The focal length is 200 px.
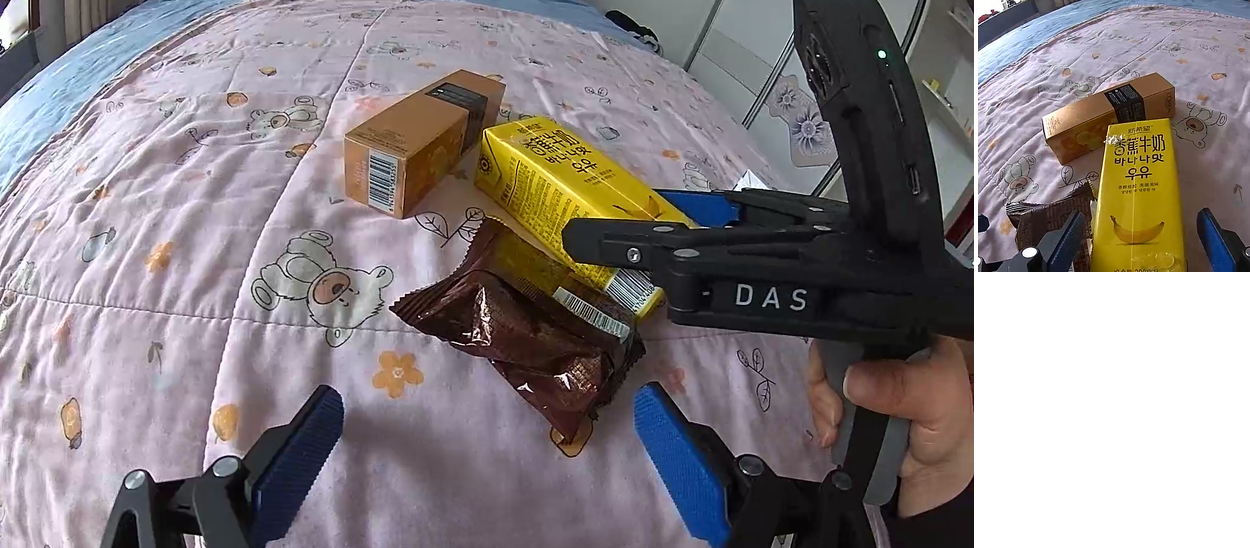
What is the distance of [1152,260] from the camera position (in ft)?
0.264

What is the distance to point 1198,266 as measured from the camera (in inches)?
3.96

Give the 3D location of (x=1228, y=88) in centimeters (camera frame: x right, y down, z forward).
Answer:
(13.9, -6.3, 22.1)

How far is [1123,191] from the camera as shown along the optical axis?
11.4cm

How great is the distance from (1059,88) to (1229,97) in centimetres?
23.4

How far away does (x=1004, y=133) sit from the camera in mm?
249

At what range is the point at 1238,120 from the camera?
0.181m

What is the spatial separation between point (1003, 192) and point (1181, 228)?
6.89 inches

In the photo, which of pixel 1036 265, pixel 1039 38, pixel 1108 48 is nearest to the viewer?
pixel 1036 265

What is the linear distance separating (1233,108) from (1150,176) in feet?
0.476

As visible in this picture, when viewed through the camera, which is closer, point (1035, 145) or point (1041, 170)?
point (1041, 170)

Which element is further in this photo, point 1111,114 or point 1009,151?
point 1009,151

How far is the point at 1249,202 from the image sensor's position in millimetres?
121

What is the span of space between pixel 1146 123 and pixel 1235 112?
0.371 feet

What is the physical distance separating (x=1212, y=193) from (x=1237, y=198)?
0.021m

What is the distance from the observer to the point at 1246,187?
0.130 m

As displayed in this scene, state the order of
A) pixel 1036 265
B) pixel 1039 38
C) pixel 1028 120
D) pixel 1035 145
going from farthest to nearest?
pixel 1039 38, pixel 1028 120, pixel 1035 145, pixel 1036 265

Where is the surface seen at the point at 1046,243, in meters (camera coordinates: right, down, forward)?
(-0.032, 0.048, 0.081)

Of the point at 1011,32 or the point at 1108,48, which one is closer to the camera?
the point at 1108,48

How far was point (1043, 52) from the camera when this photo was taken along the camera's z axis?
1.501 feet

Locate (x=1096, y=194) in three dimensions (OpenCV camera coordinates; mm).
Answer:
(-14, 46, 156)

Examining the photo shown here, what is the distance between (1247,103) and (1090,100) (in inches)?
6.84

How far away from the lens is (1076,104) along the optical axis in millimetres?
191
